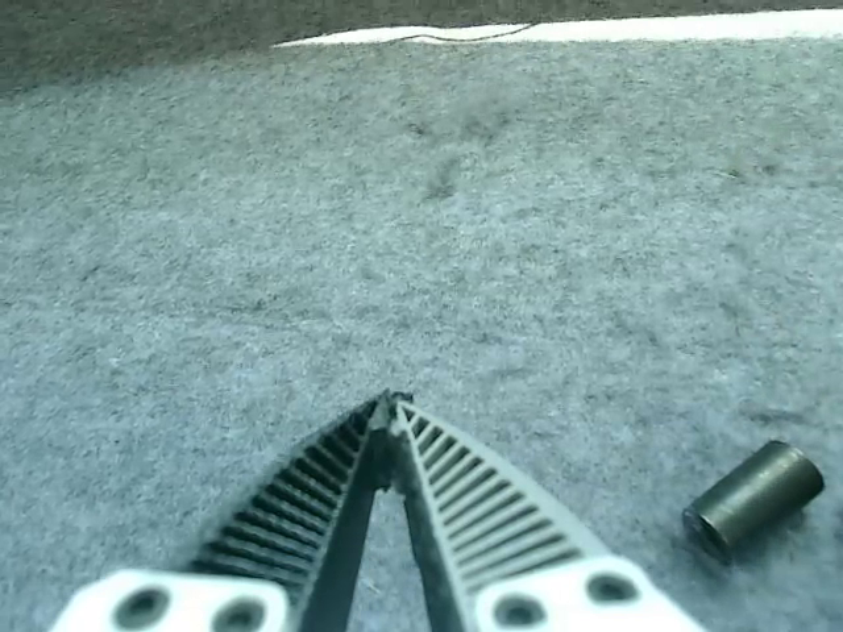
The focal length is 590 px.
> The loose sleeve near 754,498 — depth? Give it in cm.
about 15.7cm
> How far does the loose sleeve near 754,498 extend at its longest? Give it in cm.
about 3.7cm
